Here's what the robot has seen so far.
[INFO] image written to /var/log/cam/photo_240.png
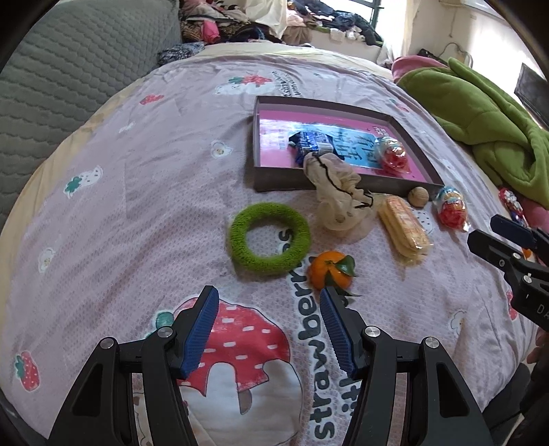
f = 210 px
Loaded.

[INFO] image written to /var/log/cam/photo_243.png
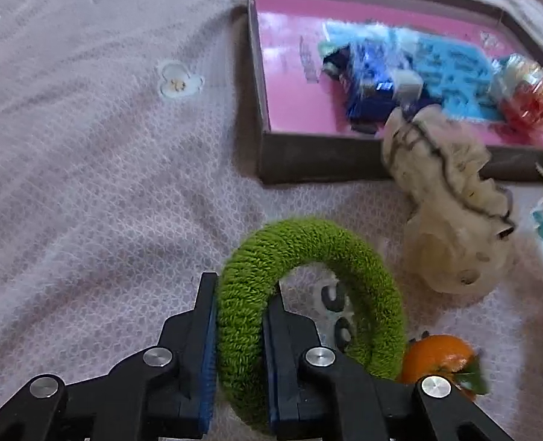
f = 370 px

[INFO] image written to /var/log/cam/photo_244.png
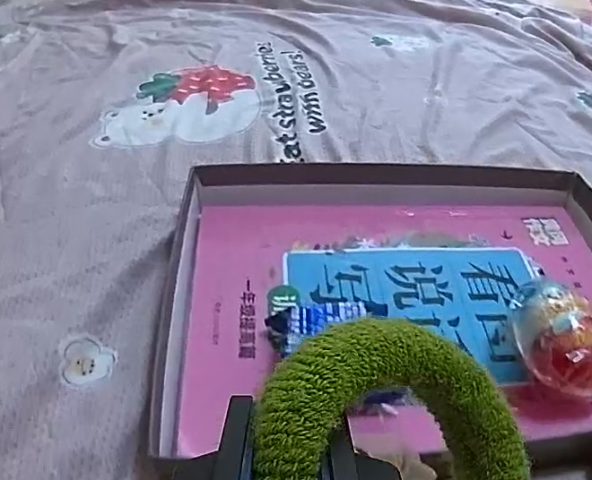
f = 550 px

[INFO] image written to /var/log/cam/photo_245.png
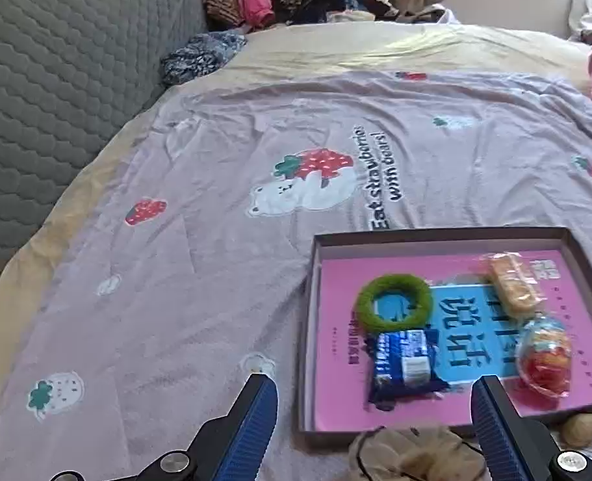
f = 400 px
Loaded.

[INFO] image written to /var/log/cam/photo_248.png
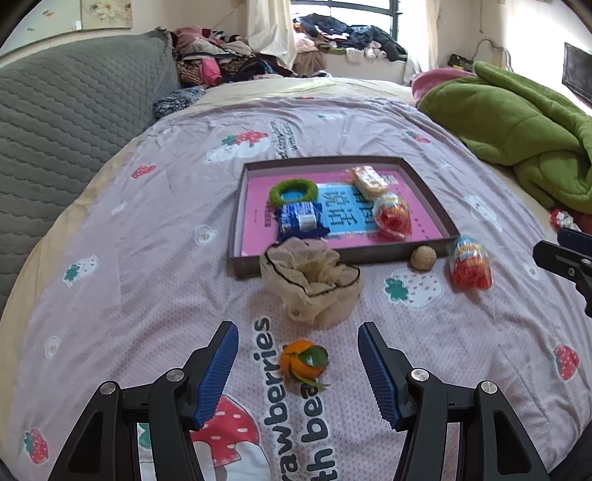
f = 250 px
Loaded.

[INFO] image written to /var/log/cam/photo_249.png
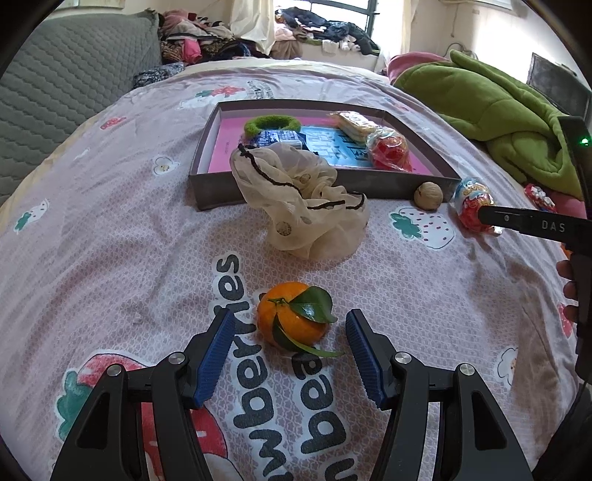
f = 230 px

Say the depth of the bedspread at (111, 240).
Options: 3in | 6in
6in

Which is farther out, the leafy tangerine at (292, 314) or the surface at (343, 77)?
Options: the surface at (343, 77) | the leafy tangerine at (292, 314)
the surface at (343, 77)

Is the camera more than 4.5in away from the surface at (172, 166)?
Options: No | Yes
Yes

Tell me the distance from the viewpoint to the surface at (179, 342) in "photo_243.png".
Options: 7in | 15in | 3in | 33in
3in

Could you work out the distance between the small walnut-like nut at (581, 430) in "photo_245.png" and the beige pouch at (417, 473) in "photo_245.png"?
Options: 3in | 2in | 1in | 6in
6in

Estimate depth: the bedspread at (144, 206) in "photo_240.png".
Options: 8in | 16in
8in

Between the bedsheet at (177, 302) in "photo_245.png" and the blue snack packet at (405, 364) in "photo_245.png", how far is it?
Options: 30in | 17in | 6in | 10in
10in

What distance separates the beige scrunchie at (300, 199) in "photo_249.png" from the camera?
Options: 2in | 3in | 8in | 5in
5in

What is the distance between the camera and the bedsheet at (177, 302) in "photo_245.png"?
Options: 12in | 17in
17in

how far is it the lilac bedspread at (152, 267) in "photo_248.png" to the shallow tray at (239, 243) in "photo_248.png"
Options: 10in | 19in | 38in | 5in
5in

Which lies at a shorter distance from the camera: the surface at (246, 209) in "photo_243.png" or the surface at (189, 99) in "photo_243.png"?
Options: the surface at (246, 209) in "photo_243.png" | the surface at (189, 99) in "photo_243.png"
the surface at (246, 209) in "photo_243.png"

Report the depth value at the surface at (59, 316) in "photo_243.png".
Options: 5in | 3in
5in

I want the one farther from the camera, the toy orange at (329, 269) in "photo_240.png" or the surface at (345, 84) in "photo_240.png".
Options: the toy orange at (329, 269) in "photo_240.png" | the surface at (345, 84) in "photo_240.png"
the surface at (345, 84) in "photo_240.png"

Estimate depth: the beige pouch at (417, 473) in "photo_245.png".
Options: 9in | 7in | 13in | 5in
9in

